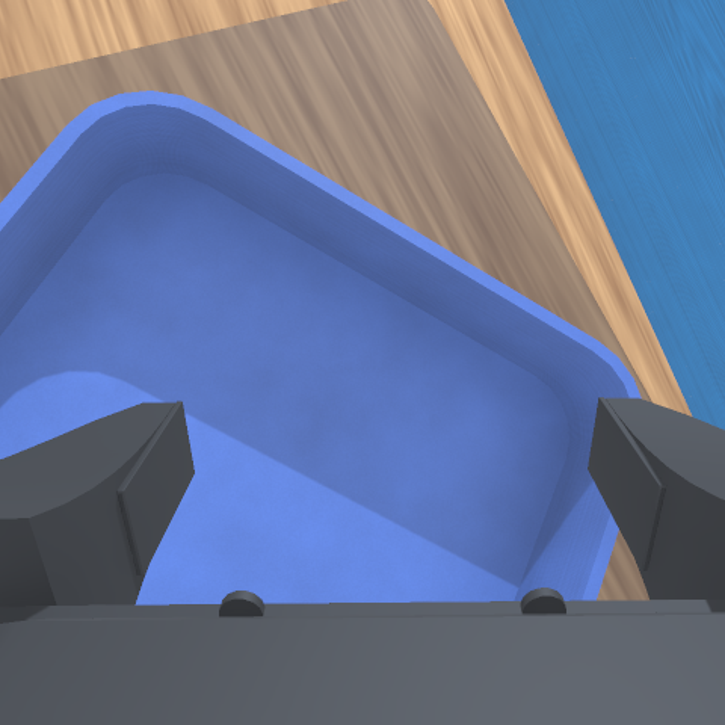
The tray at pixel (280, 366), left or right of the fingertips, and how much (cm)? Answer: Left 4.5 cm
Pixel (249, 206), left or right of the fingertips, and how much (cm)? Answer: Left 5.9 cm
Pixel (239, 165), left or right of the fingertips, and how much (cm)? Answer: Left 5.7 cm
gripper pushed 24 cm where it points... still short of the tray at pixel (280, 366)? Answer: Nope
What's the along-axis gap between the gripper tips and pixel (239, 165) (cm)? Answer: 13.6 cm
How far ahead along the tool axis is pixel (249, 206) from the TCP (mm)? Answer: 156 mm
